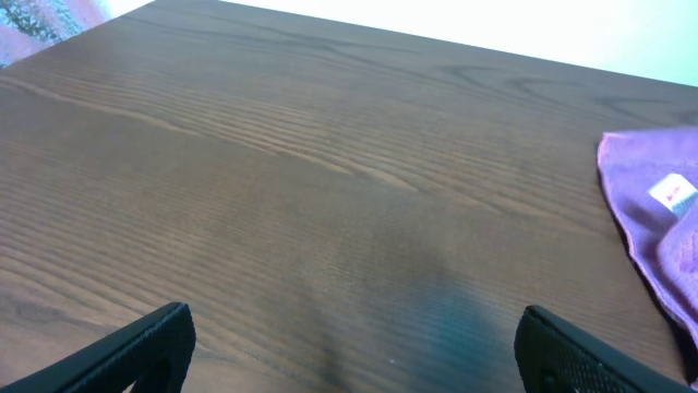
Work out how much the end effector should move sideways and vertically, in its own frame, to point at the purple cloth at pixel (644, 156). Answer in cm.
right: 30.8 and down: 5.2
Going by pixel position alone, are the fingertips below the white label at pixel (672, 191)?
Yes.
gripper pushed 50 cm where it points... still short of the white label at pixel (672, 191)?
No.
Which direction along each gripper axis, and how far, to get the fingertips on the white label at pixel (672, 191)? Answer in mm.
right: 304, down: 69 and forward: 231
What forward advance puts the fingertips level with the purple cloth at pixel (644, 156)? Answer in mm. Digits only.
281
